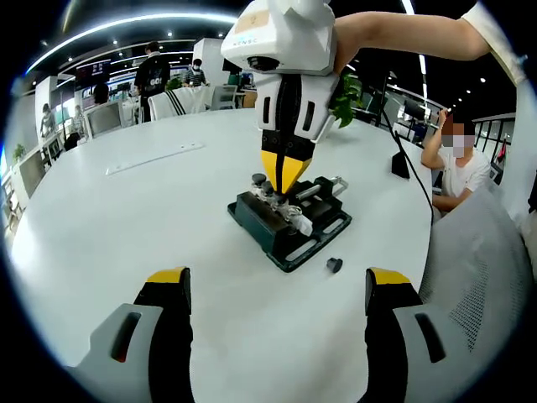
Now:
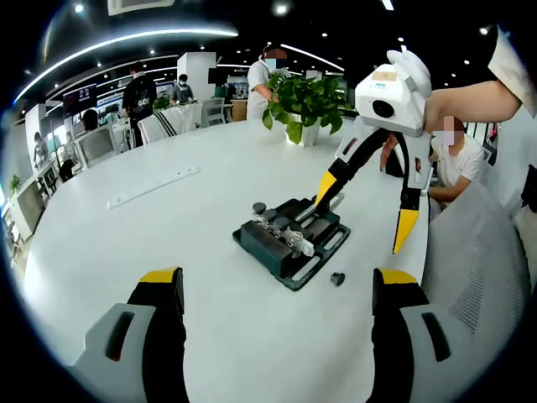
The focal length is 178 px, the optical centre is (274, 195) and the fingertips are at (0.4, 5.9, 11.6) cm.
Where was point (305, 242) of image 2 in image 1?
[304, 218]
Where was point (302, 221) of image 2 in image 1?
[302, 200]
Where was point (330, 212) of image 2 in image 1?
[332, 197]
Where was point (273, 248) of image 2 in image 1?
[269, 221]
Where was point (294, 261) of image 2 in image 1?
[289, 239]
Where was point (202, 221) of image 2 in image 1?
[199, 192]
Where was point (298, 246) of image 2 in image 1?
[295, 222]
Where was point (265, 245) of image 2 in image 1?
[260, 217]
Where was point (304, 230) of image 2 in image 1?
[304, 208]
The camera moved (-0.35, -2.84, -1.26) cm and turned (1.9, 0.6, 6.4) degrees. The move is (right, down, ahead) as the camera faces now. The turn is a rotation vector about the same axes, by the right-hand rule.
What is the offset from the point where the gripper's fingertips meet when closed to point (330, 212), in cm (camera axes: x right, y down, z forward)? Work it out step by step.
Same point in image 1: (332, 197)
Lens distortion: too large to triangulate
Depth by eye ≈ 29.7 cm
Right of the camera ≈ 9.6 cm
Down from the camera ≈ 3.1 cm
From the fingertips = (right, down, depth) - fingertips = (9.6, 3.1, 29.7) - (0.4, 5.9, 11.6) = (9.2, -2.8, 18.1) cm
Would the fingertips close on that exact spot? no
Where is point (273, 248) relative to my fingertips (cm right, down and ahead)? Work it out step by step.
Same point in image 1: (269, 221)
Lens distortion: too large to triangulate
Depth by eye ≈ 20.6 cm
Right of the camera ≈ -0.1 cm
Down from the camera ≈ 6.3 cm
From the fingertips = (right, down, depth) - fingertips = (-0.1, 6.3, 20.6) - (0.4, 5.9, 11.6) = (-0.5, 0.4, 9.0) cm
Would the fingertips close on that exact spot? no
